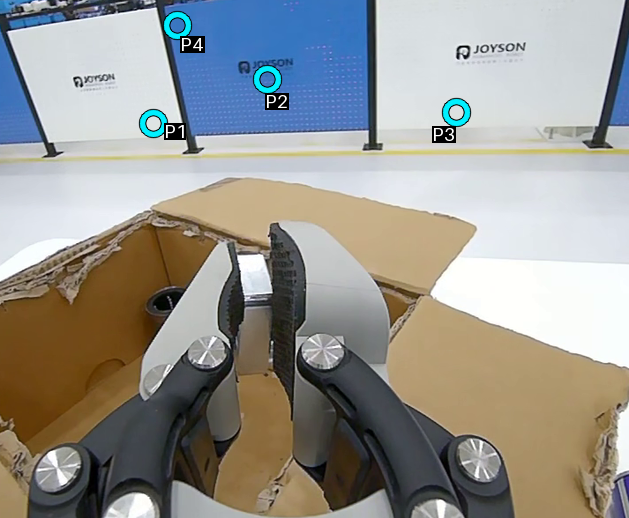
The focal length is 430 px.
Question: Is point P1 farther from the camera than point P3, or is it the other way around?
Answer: Point P1

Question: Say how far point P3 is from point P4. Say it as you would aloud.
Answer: Two hundred one centimetres

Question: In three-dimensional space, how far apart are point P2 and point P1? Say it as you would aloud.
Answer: One hundred two centimetres

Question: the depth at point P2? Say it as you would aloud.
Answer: Two hundred ninety-three centimetres

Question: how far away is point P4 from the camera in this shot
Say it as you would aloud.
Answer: Two hundred eighty-four centimetres

